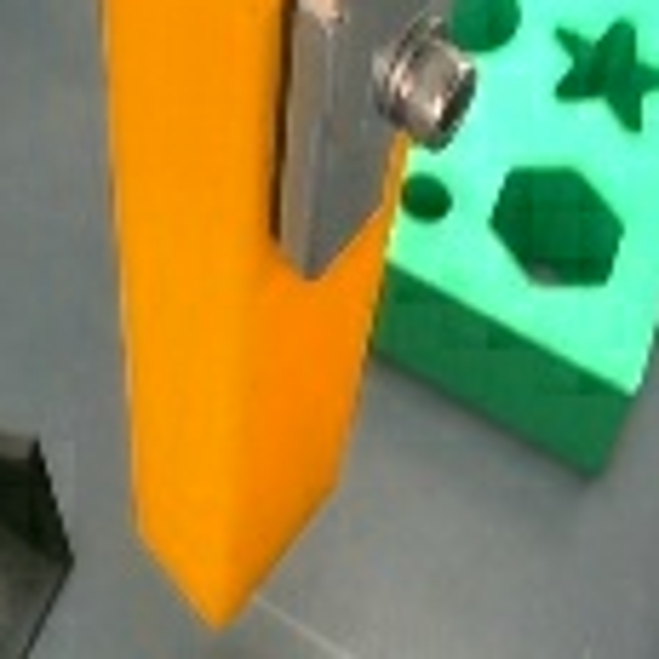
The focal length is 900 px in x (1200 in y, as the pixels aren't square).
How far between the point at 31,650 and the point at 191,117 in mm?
239

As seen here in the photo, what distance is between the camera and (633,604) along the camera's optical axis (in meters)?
0.360

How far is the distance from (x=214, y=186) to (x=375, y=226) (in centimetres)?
4.9

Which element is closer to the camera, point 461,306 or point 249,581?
point 249,581

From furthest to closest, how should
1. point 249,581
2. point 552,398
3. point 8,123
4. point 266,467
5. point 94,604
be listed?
1. point 8,123
2. point 552,398
3. point 94,604
4. point 249,581
5. point 266,467

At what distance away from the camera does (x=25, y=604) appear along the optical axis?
332 millimetres

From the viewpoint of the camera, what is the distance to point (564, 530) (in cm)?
37.1

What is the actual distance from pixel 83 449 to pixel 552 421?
0.628 ft

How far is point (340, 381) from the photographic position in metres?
0.225

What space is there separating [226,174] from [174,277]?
3.2 cm

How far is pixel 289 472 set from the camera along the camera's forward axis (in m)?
0.229

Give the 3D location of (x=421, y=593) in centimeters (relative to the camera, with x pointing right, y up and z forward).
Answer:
(3.4, -7.6, 35.5)

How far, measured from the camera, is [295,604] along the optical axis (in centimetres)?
34.9

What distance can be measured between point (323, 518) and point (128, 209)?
21.1 cm

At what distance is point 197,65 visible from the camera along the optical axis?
5.37 inches

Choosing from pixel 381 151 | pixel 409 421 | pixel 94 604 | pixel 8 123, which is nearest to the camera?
pixel 381 151

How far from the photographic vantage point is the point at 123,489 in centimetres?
36.3

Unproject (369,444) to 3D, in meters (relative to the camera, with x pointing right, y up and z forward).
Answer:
(0.016, -0.036, 0.381)

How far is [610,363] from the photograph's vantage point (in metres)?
0.345

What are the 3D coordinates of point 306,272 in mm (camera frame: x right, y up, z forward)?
(-4, 7, 154)

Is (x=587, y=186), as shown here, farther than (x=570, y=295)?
Yes

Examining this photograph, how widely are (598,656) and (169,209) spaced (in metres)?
0.252

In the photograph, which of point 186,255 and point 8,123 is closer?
point 186,255
